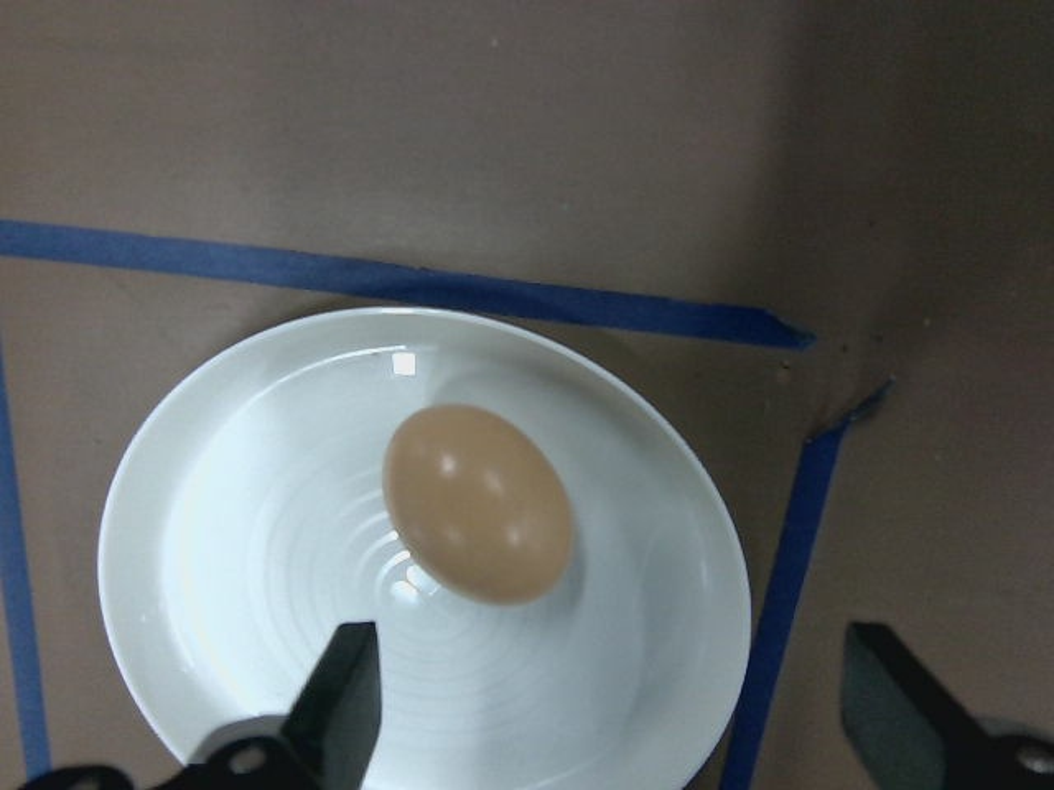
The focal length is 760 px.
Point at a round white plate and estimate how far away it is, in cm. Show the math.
Position in the image: (251, 539)
Edges: (101, 548), (740, 548)
Apparent size = 740 - 101 = 639 px
Actual size ~ 17.6 cm
Distance = focal length * actual size / apparent size = 760 * 17.6 / 639 = 20.9 cm
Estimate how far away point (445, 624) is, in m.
0.230
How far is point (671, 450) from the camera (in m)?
0.195
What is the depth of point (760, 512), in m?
0.217
